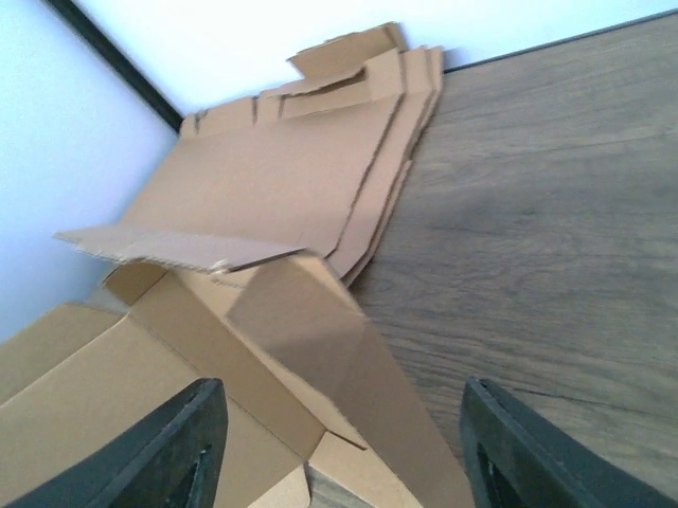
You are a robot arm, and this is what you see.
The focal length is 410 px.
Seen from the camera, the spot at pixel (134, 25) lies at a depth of 0.724 m.
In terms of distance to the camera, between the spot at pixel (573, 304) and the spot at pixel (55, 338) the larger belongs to the spot at pixel (573, 304).
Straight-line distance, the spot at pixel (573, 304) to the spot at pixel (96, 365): 0.308 m.
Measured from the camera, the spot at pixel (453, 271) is 0.365 m away.
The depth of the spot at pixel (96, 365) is 0.208 m.
